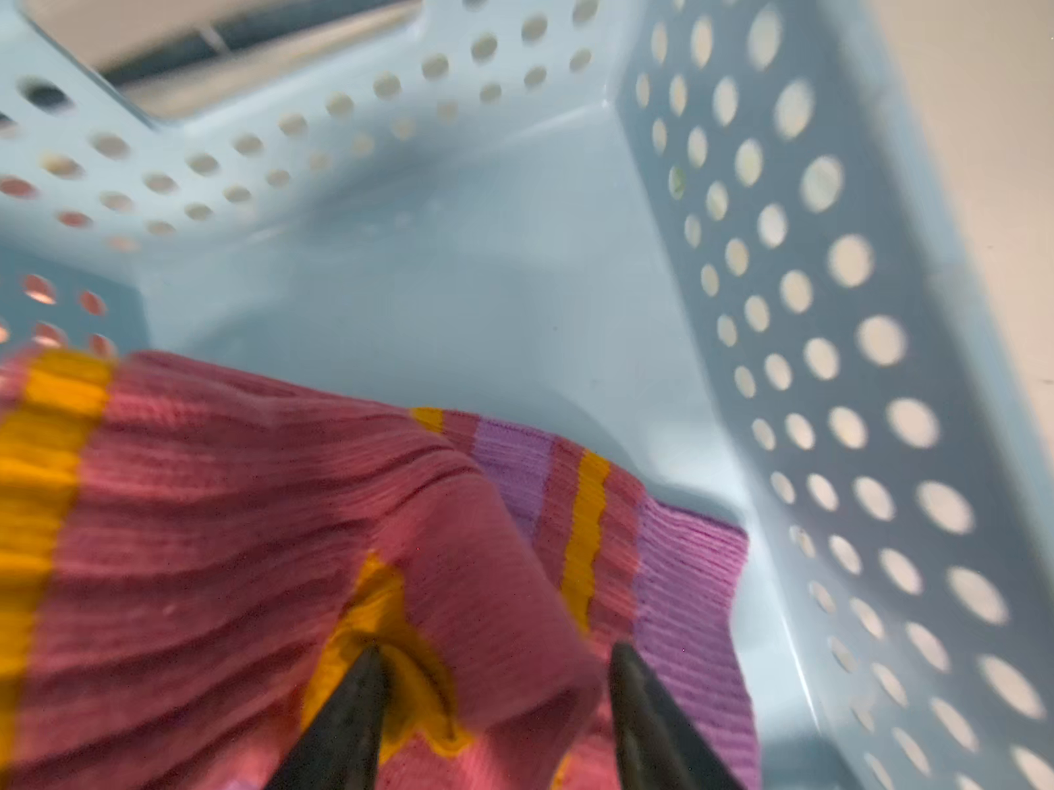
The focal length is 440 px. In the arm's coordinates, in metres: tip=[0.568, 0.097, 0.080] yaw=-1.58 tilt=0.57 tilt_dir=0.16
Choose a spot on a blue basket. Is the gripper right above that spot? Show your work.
Blue basket: at (617, 234)
Going straight down, the gripper lands at: (485, 661)
Error right in the image ≈ 0.040 m
Error up in the image ≈ 0.113 m
Image right, in the arm's axes = (cos(yaw), sin(yaw)) = (cos(-1.58), sin(-1.58)) = (-0.009, -1.000)
Image up, in the arm's axes = (-sin(yaw), cos(yaw)) = (1.000, -0.009)
Move = error right × image right + error up × image up = 0.040 × (-0.009, -1.000) + 0.113 × (1.000, -0.009) = (0.113, -0.041) m
New position = tip + move = (0.568, 0.097) + (0.113, -0.041) = (0.681, 0.056) m
Distance to move = √(0.113² + (-0.041)²) = 0.120 m
Lined up (within 0.02 m)? 0.120 ≥ 0.02, so no
